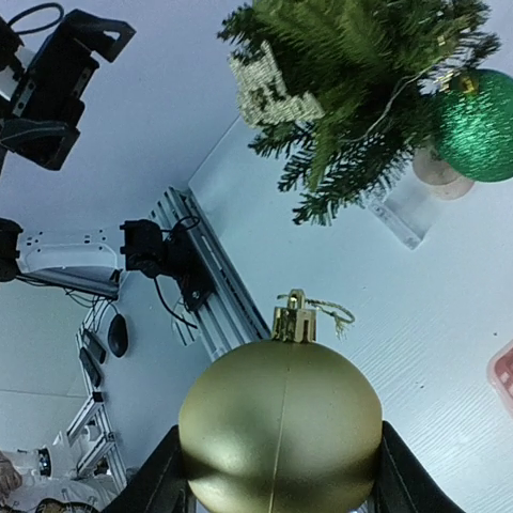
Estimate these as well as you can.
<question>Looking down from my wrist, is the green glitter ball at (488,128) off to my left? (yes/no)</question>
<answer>No.</answer>
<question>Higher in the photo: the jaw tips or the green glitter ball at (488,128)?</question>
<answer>The green glitter ball at (488,128) is higher in the photo.</answer>
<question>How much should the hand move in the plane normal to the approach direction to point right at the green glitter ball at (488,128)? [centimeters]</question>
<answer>The gripper should go 12.1cm right and 7.4cm up.</answer>
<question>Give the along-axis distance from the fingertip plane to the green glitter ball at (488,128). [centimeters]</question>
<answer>Estimated 13.4cm.</answer>
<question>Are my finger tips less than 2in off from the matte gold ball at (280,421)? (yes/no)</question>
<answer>Yes.</answer>
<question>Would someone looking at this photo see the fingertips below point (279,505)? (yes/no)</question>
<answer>No.</answer>
